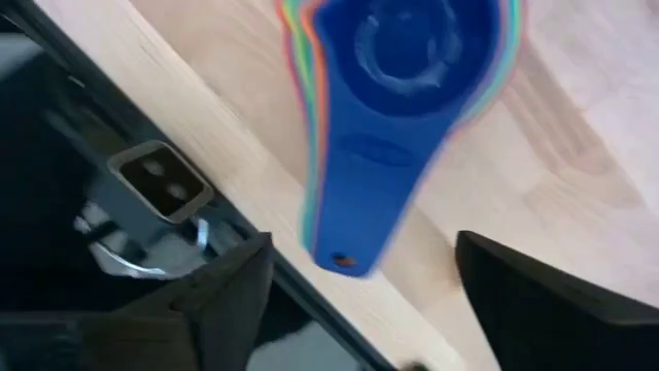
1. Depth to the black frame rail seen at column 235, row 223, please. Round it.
It's roughly 23 cm from the lens.
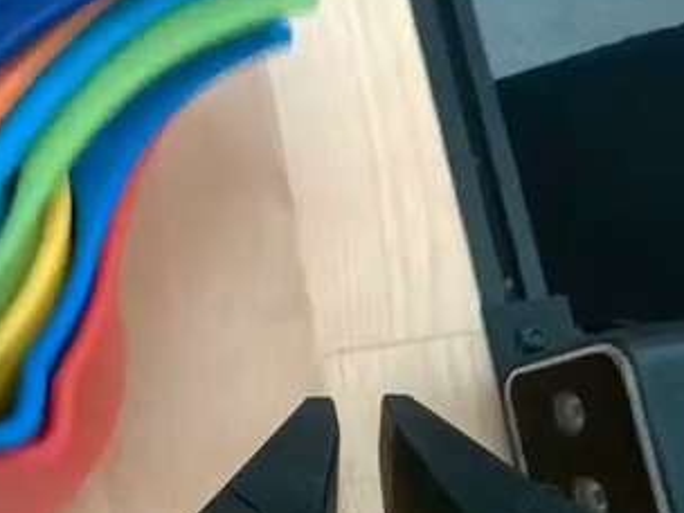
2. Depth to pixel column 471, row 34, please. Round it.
It's roughly 21 cm from the lens.
